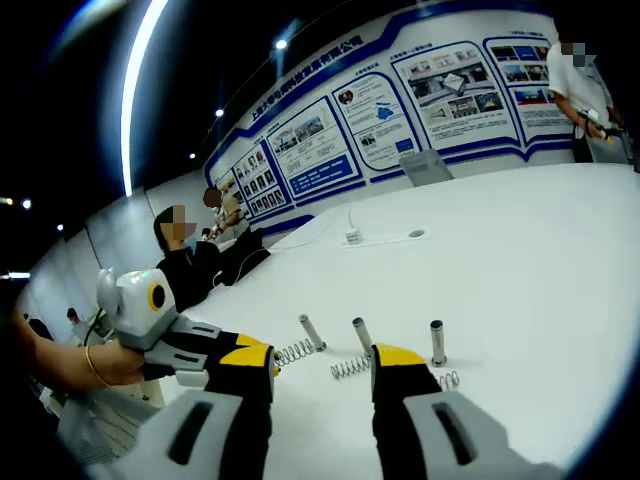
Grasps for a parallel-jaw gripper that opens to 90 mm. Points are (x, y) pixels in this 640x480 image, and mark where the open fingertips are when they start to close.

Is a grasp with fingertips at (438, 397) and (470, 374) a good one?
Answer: Yes

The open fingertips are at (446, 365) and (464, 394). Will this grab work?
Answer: No

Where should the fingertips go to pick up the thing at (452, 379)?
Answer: [[433, 391], [466, 375]]

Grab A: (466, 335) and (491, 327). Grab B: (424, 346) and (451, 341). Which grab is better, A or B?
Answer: B

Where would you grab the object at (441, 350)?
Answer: [[428, 329], [448, 362]]

